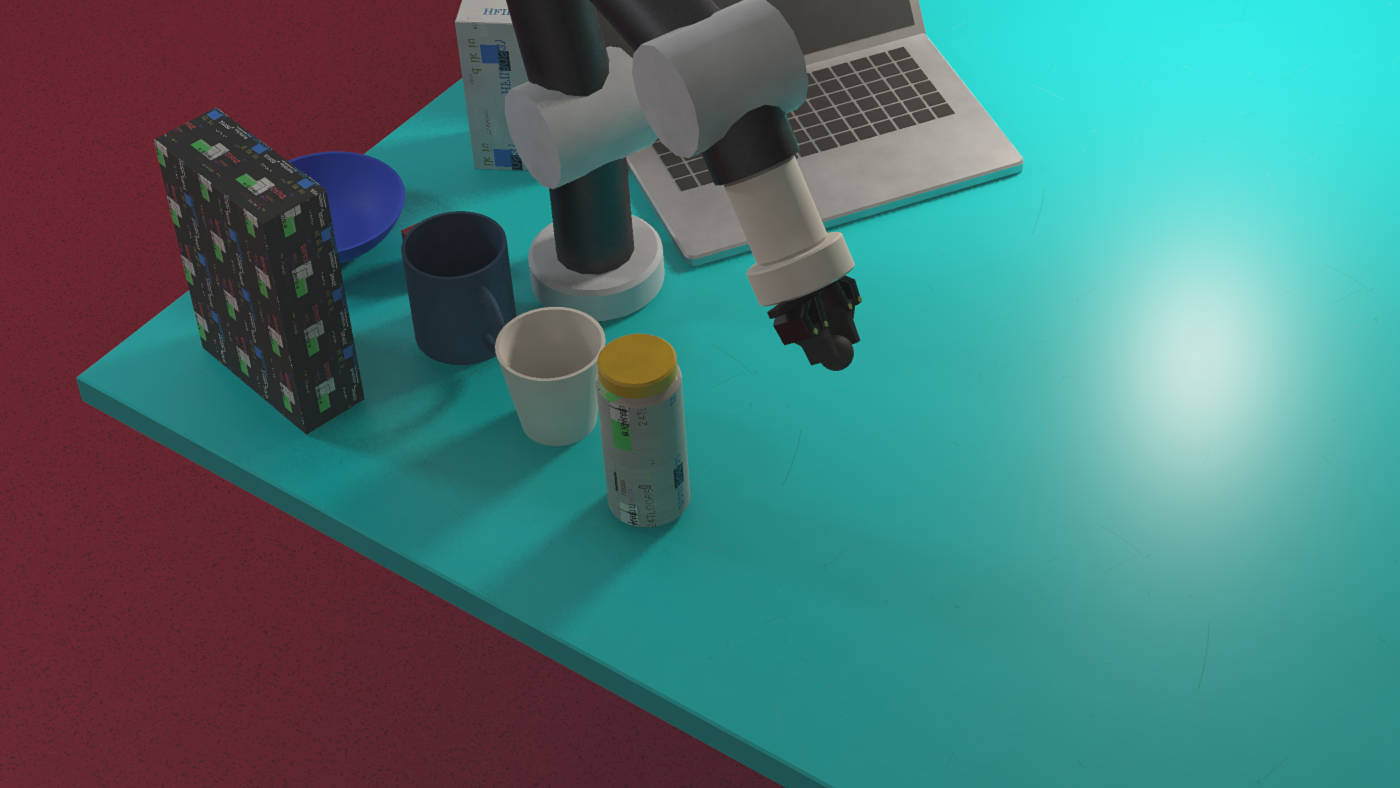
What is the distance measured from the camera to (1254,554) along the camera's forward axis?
205.4 centimetres

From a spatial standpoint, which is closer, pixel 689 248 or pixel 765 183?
pixel 765 183

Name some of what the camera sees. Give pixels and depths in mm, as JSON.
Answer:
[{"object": "box", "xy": [261, 268], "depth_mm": 2096}, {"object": "mug", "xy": [458, 286], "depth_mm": 2195}]

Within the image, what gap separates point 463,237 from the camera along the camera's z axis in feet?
7.44

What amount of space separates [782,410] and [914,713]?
0.33 m

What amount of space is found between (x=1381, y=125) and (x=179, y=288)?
59.01 inches

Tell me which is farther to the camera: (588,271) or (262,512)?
(262,512)

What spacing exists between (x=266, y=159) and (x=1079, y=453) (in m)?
0.67

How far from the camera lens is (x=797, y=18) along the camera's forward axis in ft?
8.21

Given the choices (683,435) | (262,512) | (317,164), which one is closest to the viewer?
(683,435)

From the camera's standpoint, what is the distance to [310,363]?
2162 millimetres

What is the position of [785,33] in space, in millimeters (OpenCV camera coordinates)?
(60, -254, 1925)

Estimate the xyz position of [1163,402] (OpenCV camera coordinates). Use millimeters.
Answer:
(370, 7, 2179)

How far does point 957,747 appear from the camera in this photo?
193.3cm

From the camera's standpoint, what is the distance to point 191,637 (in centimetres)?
285.9

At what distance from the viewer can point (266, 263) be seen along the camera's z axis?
6.835 ft

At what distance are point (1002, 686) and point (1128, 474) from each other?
0.24 m

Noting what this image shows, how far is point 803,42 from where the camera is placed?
8.226 ft
